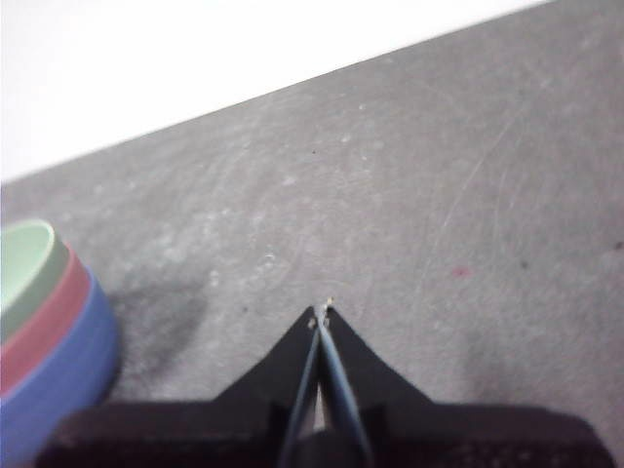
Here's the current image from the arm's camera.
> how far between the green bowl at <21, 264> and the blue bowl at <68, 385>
10.6 cm.
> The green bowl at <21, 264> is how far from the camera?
30.8 cm.
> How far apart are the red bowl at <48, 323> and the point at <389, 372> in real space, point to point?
22.4 cm.
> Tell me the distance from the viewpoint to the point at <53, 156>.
85.5 cm.
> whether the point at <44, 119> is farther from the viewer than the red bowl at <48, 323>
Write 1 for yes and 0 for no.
1
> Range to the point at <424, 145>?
42.6 cm.
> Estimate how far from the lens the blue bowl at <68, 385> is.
25.4 cm.
